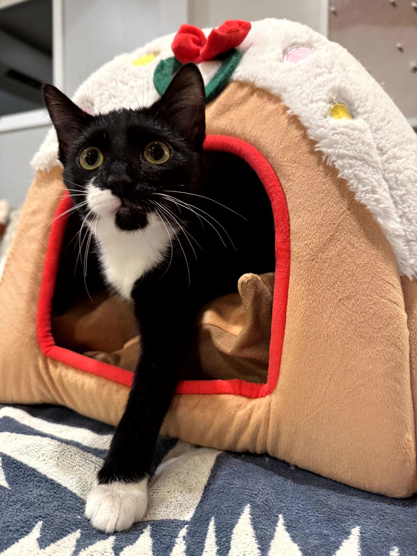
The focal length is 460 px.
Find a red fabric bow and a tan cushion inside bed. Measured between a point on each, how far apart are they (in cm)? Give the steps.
Red fabric bow: at (210, 45), depth ≈ 41.1 cm
Tan cushion inside bed: at (212, 342), depth ≈ 38.3 cm
Gap in the image plane ≈ 26.2 cm
Depth gap = 41.1 − 38.3 = 2.8 cm
Straight-line distance = √(gap in the image plane² + depth gap²) = √(26.2² + 2.8²) = 26.3 cm
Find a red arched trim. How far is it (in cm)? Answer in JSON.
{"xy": [277, 293], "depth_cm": 35.7}
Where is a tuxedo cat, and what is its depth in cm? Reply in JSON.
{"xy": [157, 251], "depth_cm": 38.6}
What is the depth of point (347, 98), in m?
0.369
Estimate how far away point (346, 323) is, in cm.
32.9
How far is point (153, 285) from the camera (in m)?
0.385
